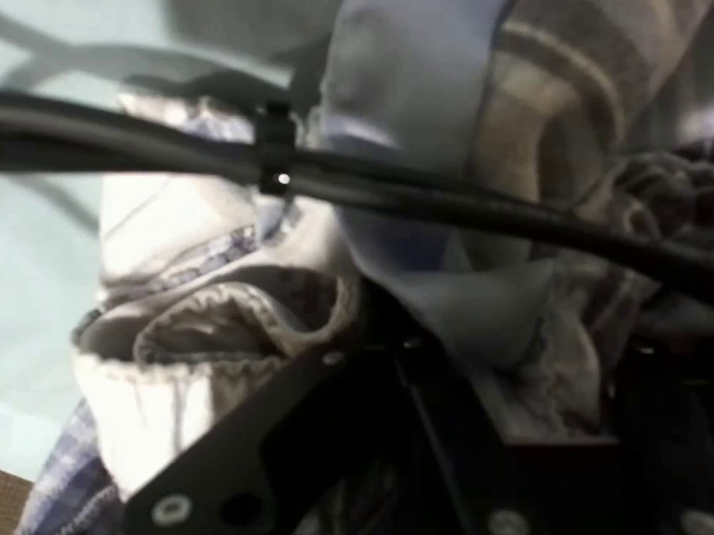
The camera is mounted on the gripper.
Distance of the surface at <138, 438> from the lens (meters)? 0.123
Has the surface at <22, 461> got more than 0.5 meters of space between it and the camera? no
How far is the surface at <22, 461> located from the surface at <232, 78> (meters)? 0.169
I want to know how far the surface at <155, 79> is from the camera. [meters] 0.135
